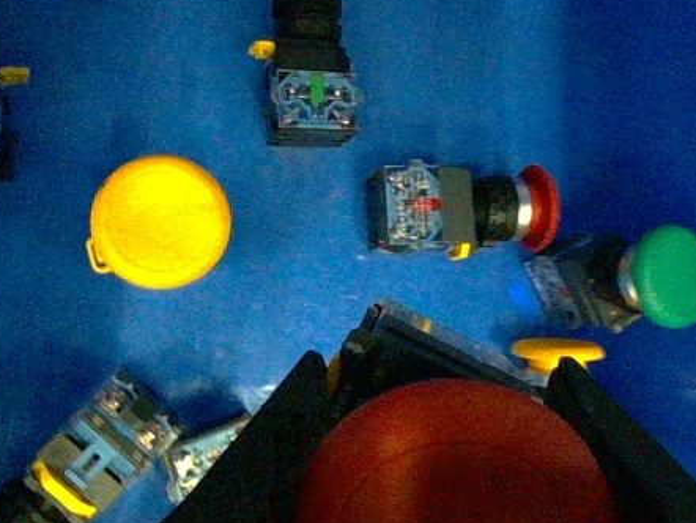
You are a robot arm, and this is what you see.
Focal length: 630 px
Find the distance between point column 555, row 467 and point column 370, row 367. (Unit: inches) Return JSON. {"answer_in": 1.4}
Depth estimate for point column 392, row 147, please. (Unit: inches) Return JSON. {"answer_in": 10.8}
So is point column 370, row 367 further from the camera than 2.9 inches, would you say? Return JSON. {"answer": true}
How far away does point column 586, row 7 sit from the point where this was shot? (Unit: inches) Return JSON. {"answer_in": 11.8}
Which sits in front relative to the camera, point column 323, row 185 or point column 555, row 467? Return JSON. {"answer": "point column 555, row 467"}
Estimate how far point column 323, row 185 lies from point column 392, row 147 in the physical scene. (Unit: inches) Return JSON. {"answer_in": 1.5}
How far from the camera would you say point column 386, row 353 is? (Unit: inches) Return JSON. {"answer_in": 4.0}
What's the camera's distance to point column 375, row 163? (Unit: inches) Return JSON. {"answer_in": 10.7}
